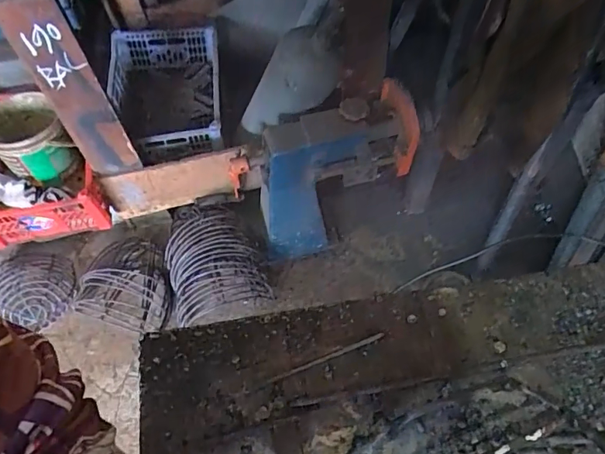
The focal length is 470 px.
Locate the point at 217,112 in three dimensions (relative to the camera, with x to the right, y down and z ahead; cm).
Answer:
(-28.2, -37.8, 154.9)

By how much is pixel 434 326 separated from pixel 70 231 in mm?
1188

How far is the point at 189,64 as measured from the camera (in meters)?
1.545

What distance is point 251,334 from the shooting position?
0.339m

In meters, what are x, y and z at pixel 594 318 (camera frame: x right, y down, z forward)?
(0.215, 0.068, 0.345)

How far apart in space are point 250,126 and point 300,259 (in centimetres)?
40.9

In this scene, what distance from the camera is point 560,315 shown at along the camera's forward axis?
34.6cm

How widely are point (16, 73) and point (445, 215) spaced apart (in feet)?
4.315

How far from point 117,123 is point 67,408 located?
96.0cm

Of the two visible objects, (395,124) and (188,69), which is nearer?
(395,124)

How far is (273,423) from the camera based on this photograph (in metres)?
0.310

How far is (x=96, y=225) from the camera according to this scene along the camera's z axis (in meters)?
1.289

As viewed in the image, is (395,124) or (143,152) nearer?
(395,124)

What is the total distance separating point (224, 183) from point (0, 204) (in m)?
0.577

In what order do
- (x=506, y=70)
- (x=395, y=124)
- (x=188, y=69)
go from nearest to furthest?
(x=506, y=70) < (x=395, y=124) < (x=188, y=69)

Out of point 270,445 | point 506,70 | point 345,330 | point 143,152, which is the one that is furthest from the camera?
point 143,152

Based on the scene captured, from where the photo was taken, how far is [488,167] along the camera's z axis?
4.408 ft

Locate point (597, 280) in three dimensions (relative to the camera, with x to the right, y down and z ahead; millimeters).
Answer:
(226, 41, 359)

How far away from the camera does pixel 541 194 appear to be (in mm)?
1370

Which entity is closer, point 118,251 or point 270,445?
point 270,445

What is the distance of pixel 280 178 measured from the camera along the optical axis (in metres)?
1.157

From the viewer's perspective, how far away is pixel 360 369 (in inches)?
12.88

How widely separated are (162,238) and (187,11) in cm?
78.4
